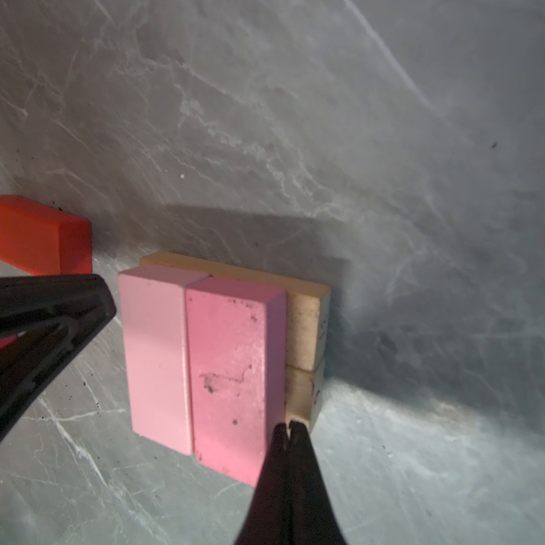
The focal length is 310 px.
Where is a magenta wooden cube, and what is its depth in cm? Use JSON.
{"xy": [237, 314], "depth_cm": 8.9}
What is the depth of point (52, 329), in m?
0.100
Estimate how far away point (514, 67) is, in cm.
7.7
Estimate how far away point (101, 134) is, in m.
0.135
